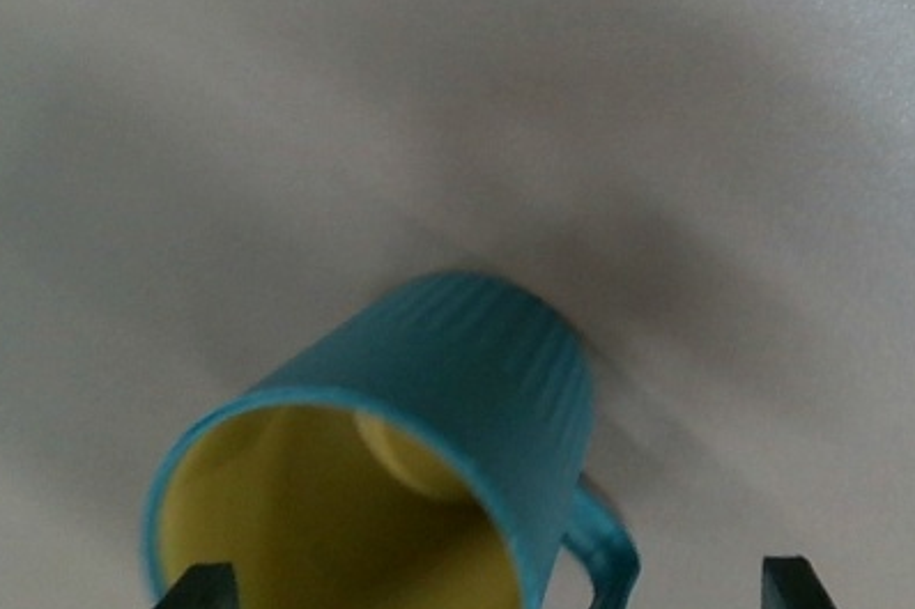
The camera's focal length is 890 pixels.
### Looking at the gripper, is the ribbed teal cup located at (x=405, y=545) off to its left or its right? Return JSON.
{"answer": "left"}

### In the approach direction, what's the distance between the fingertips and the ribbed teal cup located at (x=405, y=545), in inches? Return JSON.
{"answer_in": 3.1}

